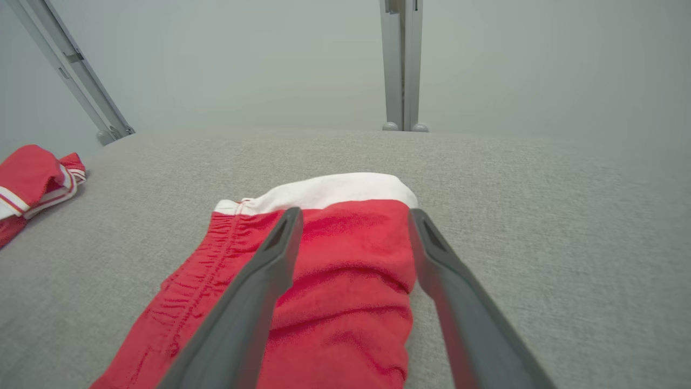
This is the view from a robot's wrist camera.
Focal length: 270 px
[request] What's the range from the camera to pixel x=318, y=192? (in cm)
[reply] Around 18.1 cm.
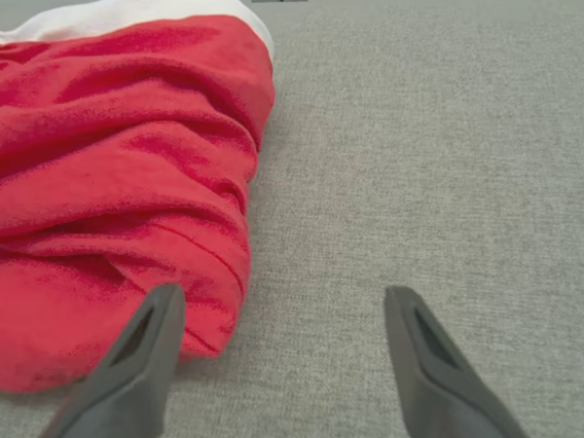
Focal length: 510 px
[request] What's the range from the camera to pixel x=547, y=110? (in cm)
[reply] Around 23.5 cm.
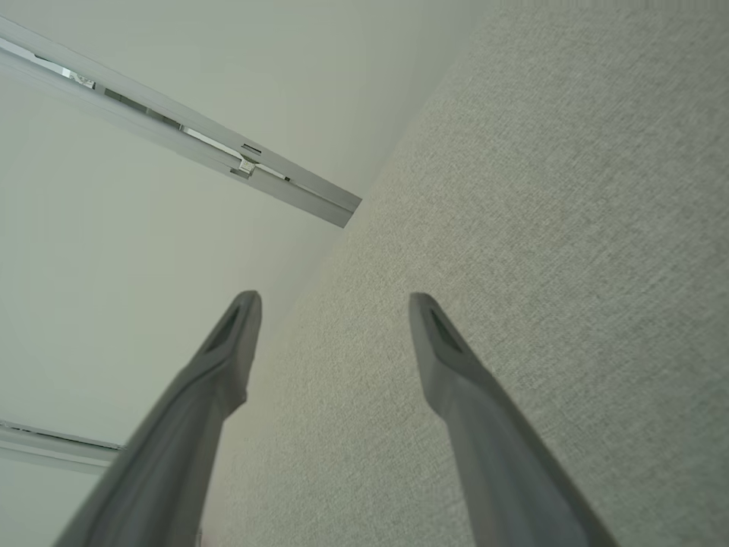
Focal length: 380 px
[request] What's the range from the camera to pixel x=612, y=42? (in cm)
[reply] Around 20.3 cm.
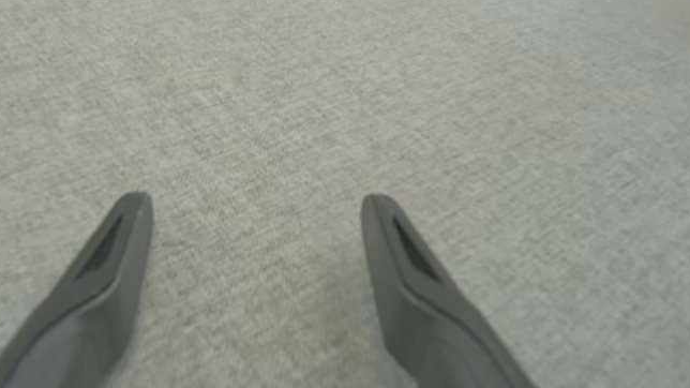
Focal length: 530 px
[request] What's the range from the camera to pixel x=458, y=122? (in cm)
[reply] Around 25.0 cm.
